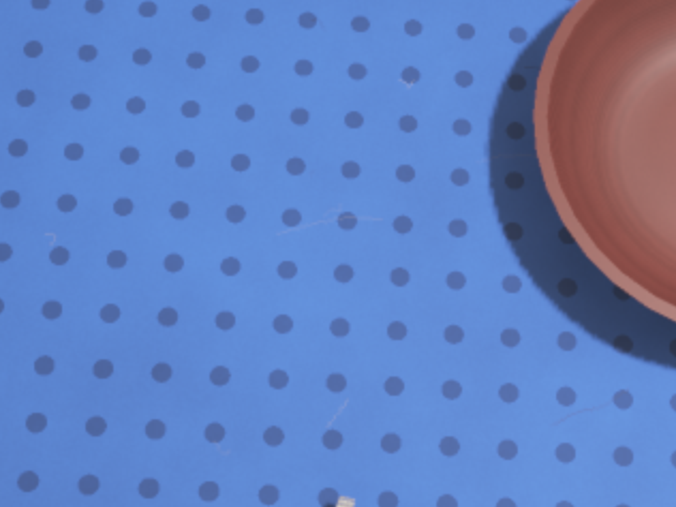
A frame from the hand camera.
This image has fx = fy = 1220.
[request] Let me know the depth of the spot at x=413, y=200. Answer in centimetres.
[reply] 28.8 centimeters.
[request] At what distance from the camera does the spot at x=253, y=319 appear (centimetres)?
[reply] 27.8 centimeters.
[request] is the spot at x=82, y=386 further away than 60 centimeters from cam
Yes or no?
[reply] No.
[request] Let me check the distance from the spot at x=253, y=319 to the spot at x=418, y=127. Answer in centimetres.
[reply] 6.2 centimeters.
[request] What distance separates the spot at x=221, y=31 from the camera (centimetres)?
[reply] 30.4 centimeters.
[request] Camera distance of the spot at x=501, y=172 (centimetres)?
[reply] 29.1 centimeters.
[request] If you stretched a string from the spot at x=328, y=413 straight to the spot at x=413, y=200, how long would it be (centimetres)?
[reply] 5.5 centimeters.
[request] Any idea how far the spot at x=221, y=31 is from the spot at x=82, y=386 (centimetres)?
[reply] 9.4 centimeters.
